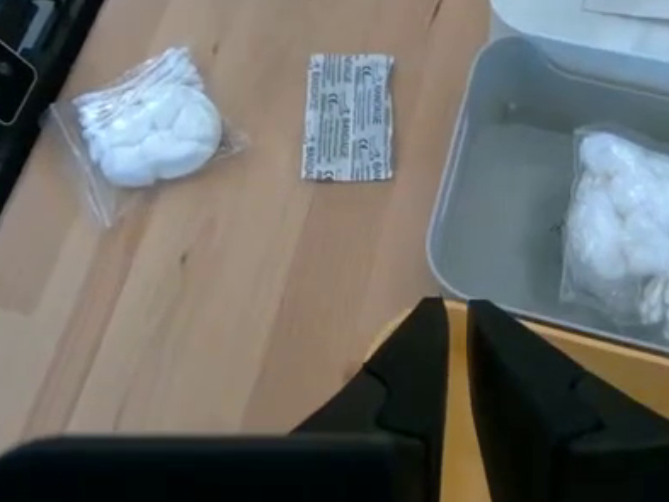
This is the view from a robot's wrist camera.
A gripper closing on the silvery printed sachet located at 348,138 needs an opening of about 56 mm.
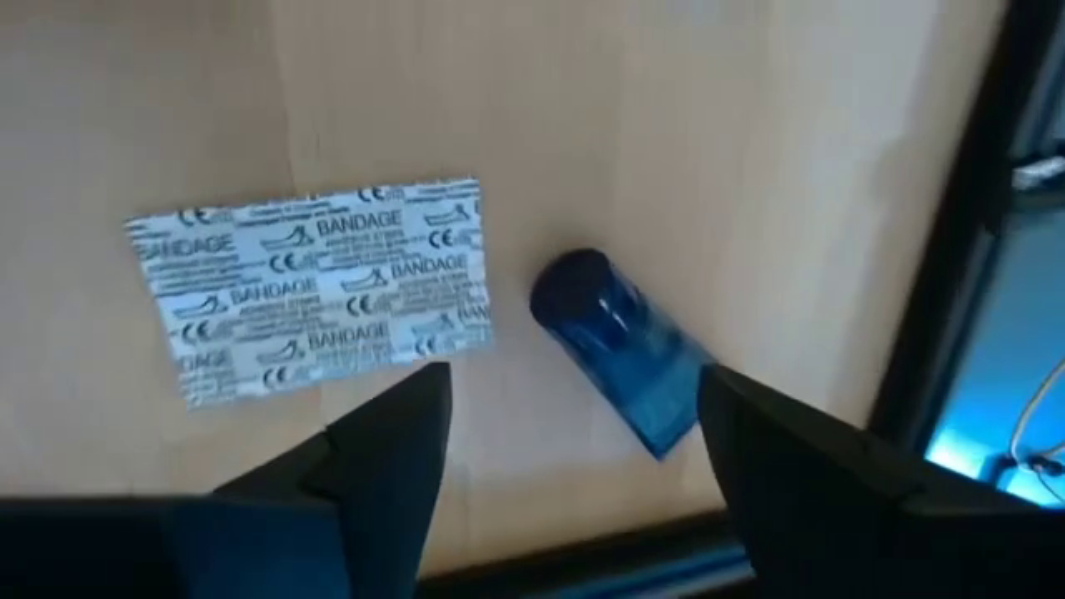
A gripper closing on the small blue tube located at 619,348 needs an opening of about 34 mm.
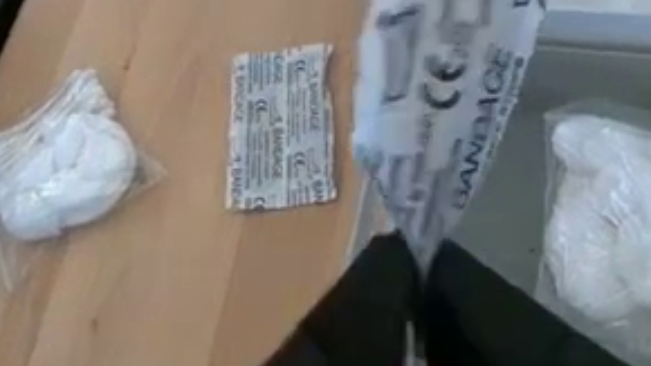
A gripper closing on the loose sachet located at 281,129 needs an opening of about 55 mm.
